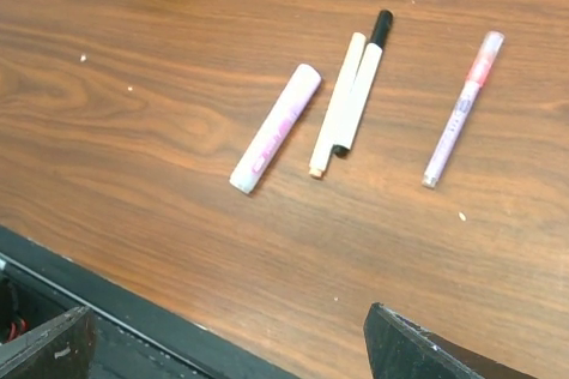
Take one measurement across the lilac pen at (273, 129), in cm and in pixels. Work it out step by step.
Real size ≈ 11.7 cm
Edge pixels: (238, 187), (312, 68)
Apparent size = √((312 − 238)² + (187 − 68)²) = 140 px
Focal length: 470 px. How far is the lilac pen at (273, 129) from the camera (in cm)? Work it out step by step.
Depth = focal length × real size / apparent size = 470 × 11.7 / 140 = 39.3 cm
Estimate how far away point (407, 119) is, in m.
0.368
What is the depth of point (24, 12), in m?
0.595
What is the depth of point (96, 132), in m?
0.513
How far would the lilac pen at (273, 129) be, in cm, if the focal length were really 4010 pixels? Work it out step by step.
Depth = focal length × real size / apparent size = 4010 × 11.7 / 140 = 335.1 cm
